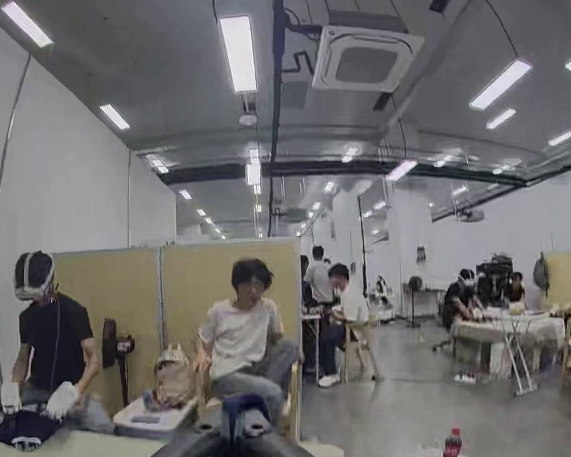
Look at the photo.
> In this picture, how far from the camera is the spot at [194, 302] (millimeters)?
2030 mm
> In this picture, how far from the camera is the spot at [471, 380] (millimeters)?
2678 mm
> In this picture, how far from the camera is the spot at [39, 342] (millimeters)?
1127 mm
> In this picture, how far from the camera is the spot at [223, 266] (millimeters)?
2070 mm
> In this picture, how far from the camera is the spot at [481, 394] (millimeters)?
2304 mm
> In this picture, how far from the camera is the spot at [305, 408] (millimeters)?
2419 mm
